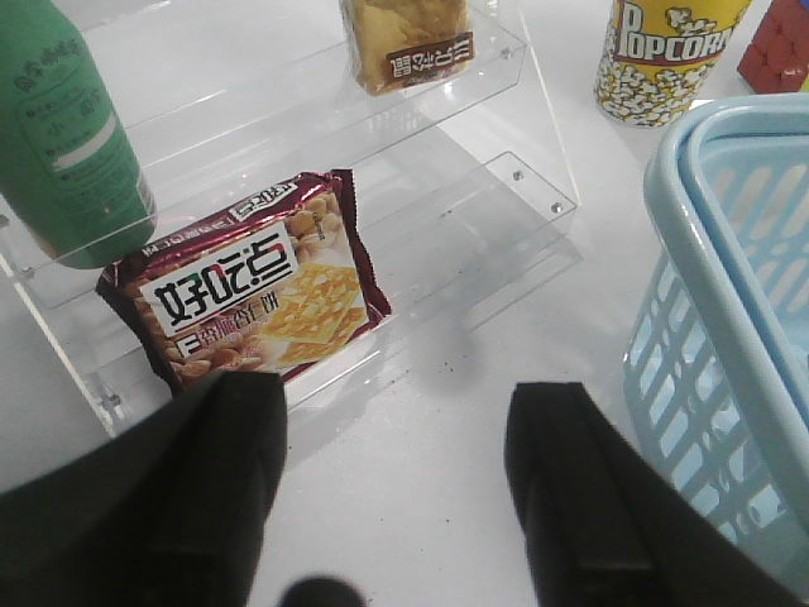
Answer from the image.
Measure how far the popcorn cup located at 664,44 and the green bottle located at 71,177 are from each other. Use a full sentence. A straight line from the popcorn cup located at 664,44 to the green bottle located at 71,177 would be 17.4 inches long.
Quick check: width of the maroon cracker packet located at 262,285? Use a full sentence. The physical width of the maroon cracker packet located at 262,285 comes out to 5.3 inches.
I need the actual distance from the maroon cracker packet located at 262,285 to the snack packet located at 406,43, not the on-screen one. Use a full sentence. The distance separating the maroon cracker packet located at 262,285 and the snack packet located at 406,43 is roughly 7.1 inches.
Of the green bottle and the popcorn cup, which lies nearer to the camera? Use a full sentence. Looking at the green bottle and the popcorn cup, the camera sits closer to the green bottle.
